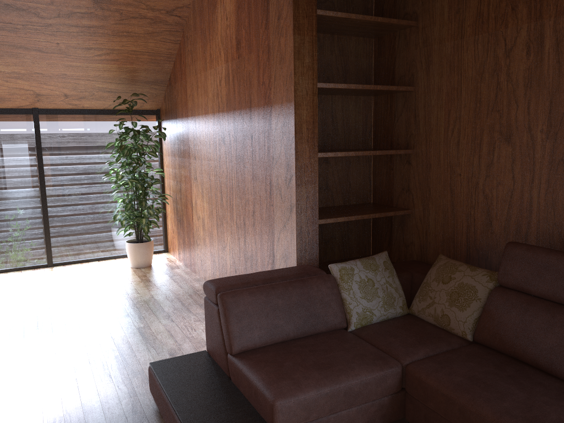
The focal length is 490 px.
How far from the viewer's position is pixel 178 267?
15.7ft

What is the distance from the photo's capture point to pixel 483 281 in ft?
7.56

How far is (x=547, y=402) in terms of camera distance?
5.63 feet

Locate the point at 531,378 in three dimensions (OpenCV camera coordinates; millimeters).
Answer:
(932, 631, 1882)

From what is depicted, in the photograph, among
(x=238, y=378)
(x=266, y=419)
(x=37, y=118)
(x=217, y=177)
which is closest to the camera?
(x=266, y=419)

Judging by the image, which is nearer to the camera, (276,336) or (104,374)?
(276,336)

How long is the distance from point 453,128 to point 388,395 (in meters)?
1.51

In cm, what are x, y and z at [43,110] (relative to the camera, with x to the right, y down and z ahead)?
(-237, -99, 469)

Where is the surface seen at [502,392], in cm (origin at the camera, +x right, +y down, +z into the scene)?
(78, 65, 179)

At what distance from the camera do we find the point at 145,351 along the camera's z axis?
2.91 m

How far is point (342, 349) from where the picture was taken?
2165 millimetres

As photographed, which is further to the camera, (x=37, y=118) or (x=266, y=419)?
(x=37, y=118)

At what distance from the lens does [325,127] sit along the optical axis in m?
3.20

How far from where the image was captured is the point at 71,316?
3504 millimetres

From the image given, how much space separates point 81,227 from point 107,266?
1.67 ft

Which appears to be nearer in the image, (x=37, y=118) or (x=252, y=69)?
(x=252, y=69)

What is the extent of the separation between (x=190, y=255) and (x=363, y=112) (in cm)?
225

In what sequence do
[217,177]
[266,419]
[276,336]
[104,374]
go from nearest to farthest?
[266,419] < [276,336] < [104,374] < [217,177]

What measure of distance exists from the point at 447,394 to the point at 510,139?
1.29m

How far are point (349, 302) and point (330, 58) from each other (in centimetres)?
161

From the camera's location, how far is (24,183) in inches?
186

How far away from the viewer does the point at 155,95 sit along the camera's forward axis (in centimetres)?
495

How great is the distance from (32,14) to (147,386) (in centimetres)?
290
